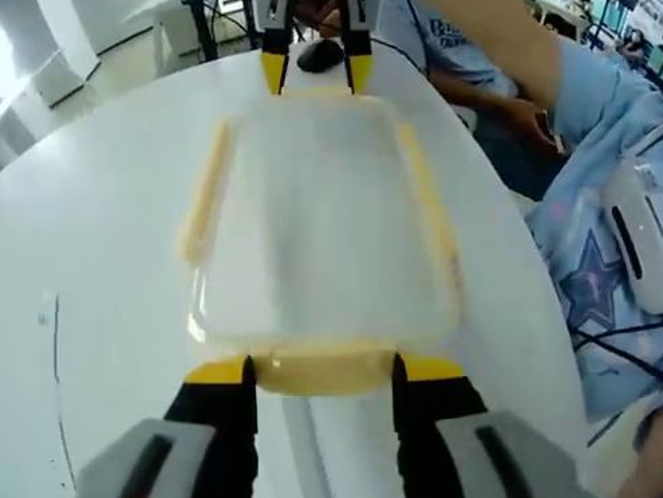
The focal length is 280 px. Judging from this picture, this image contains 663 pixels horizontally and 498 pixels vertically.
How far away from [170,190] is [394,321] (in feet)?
0.949

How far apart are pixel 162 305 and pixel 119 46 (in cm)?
497.8

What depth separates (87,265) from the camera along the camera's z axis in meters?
0.258

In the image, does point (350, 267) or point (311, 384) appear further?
point (350, 267)

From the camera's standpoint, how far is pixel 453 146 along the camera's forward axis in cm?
31.9

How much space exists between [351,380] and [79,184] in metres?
0.501

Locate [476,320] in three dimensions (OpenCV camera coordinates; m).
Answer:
(0.132, 0.067, 0.229)

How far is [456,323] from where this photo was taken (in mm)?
228

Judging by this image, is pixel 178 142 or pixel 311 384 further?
pixel 178 142

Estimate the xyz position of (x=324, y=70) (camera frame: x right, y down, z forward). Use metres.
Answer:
(-0.009, -0.294, 0.401)

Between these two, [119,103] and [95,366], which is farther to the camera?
[119,103]

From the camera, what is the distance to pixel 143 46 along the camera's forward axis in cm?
230.7

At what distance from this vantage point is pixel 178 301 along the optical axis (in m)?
0.242

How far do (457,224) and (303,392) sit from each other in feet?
0.755

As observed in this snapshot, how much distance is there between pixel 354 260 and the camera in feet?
0.768

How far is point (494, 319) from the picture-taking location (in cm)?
22.8

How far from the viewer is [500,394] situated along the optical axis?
197 millimetres

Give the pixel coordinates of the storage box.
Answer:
(315, 226)
